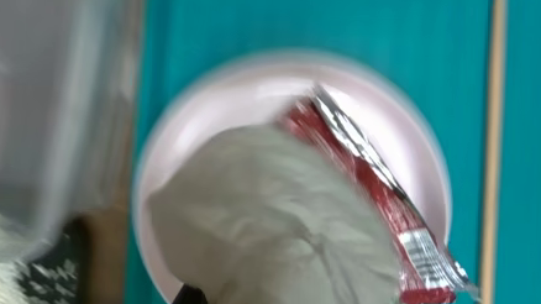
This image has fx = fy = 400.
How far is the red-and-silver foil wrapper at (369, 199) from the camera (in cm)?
23.5
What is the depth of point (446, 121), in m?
0.251
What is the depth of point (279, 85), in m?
0.242
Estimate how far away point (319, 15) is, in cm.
25.3
